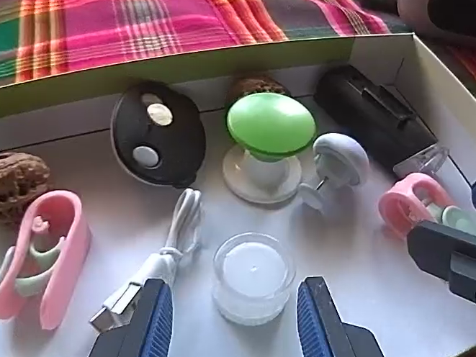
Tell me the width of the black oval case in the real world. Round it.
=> 0.04 m.
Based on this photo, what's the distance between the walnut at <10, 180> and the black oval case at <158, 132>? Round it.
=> 0.06 m.
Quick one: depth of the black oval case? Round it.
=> 0.17 m.
